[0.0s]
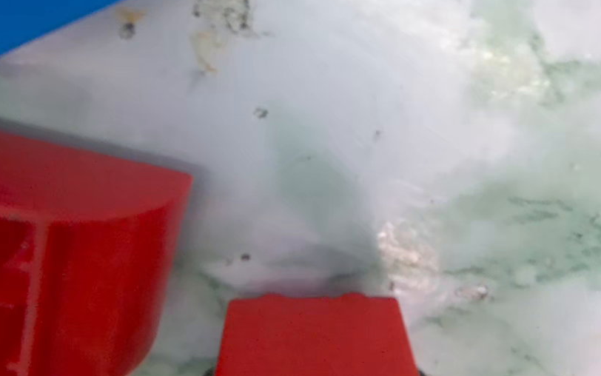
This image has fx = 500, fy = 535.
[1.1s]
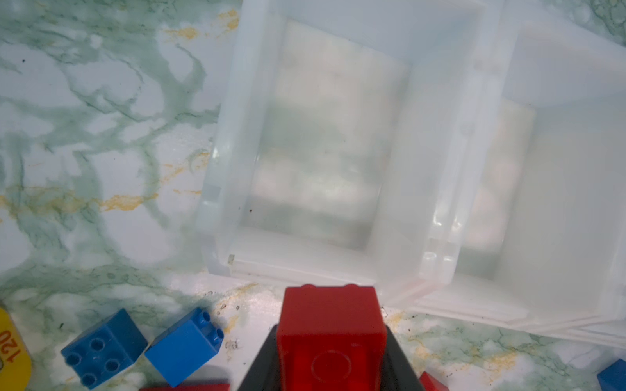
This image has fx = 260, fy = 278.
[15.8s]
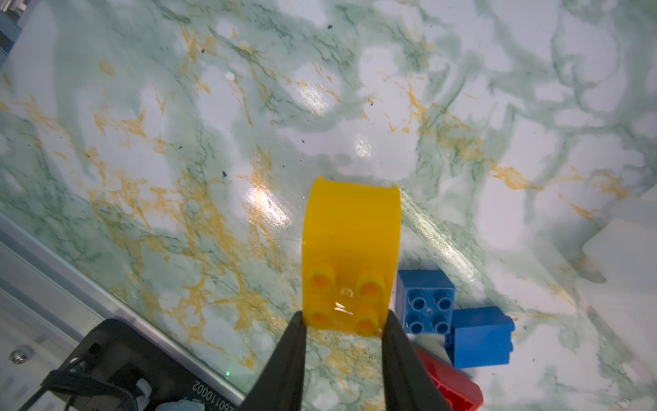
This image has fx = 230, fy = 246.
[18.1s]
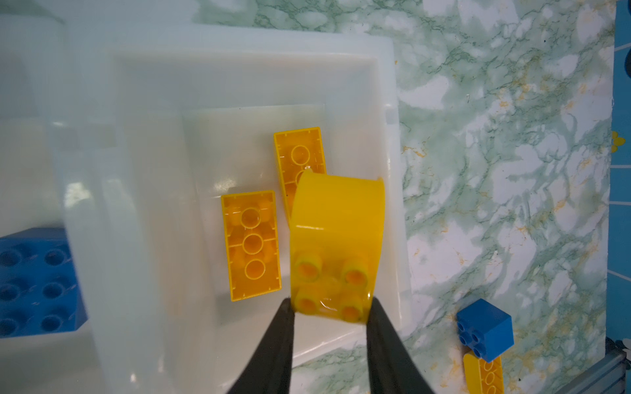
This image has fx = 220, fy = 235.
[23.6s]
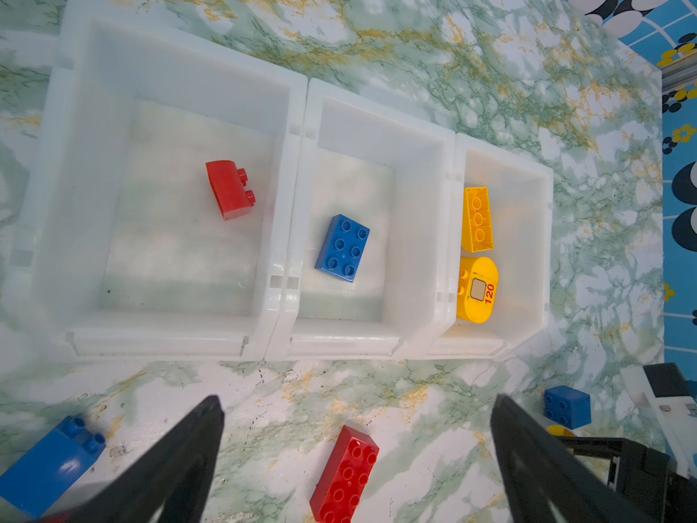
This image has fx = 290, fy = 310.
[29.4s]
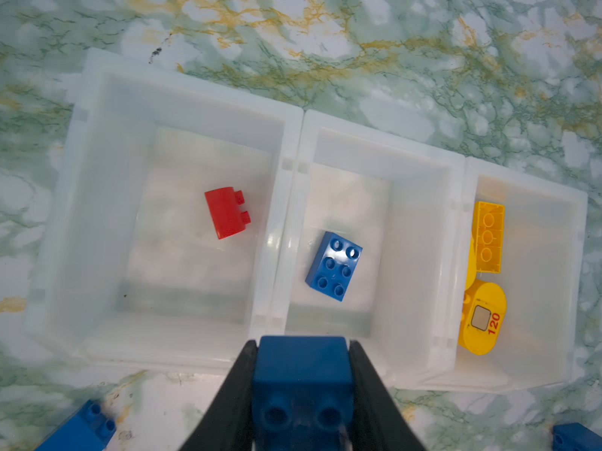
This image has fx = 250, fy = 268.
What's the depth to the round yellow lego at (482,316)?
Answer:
About 23.8 centimetres.
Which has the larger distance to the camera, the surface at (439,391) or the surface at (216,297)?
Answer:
Probably the surface at (439,391).
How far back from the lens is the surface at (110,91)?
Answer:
The camera is 13.6 centimetres from the surface at (110,91).
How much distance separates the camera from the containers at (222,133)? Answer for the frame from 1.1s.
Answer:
About 11.9 centimetres from the camera.
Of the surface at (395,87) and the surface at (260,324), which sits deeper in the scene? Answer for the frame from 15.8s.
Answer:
It's the surface at (260,324).
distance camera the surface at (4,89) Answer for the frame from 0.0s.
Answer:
8.1 centimetres from the camera.
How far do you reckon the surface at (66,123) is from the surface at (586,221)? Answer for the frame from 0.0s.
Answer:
Around 10.2 centimetres.
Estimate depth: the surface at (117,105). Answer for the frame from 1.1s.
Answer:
The camera is 18.6 centimetres from the surface at (117,105).
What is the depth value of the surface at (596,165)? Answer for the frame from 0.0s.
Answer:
Approximately 9.8 centimetres.
